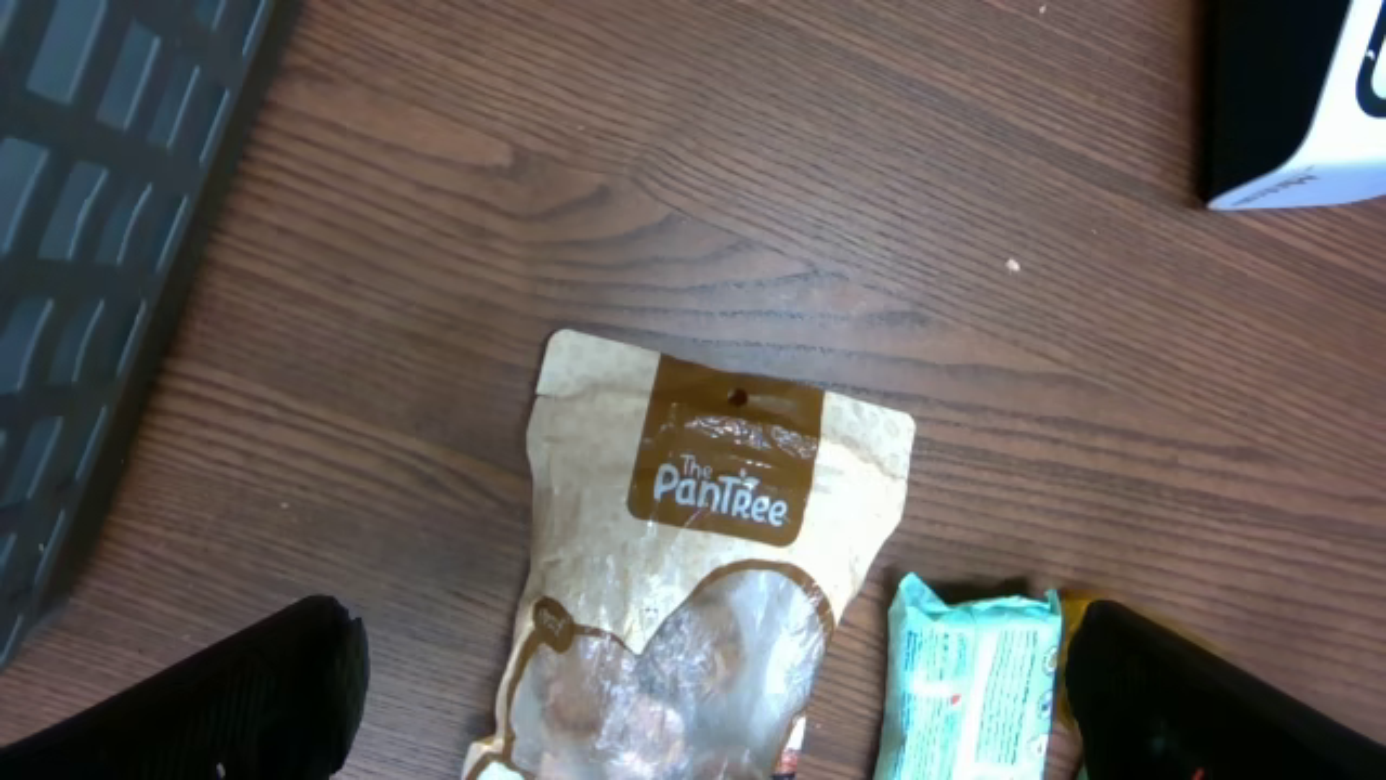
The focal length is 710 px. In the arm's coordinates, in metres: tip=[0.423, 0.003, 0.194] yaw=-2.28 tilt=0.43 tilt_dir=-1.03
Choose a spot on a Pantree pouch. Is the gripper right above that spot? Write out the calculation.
Pantree pouch: at (720, 477)
Spot straight below the gripper: (627, 457)
Offset right in the image ≈ 0.036 m
Offset up in the image ≈ -0.008 m
Image right, in the arm's axes = (cos(yaw), sin(yaw)) = (cos(-2.28), sin(-2.28)) = (-0.651, -0.759)
Image up, in the arm's axes = (-sin(yaw), cos(yaw)) = (0.759, -0.651)
Move = offset right × image right + offset up × image up = 0.036 × (-0.651, -0.759) + (-0.008) × (0.759, -0.651) = (-0.030, -0.022) m
Target = tip + move = (0.423, 0.003) + (-0.030, -0.022) = (0.393, -0.019) m
Distance to move = √((-0.030)² + (-0.022)²) = 0.037 m
Lined up (within 0.02 m)? 0.037 ≥ 0.02, so no
